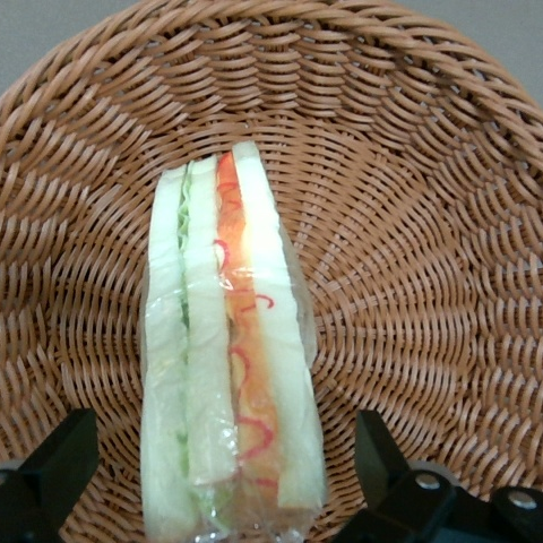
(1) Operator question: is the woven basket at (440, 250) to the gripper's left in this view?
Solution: no
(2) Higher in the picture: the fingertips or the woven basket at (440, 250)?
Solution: the woven basket at (440, 250)
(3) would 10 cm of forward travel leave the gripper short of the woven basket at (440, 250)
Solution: no
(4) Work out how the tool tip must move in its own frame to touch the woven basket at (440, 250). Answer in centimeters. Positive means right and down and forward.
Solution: 10.2, -5.6, 6.6
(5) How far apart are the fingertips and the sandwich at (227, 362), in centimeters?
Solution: 4.7
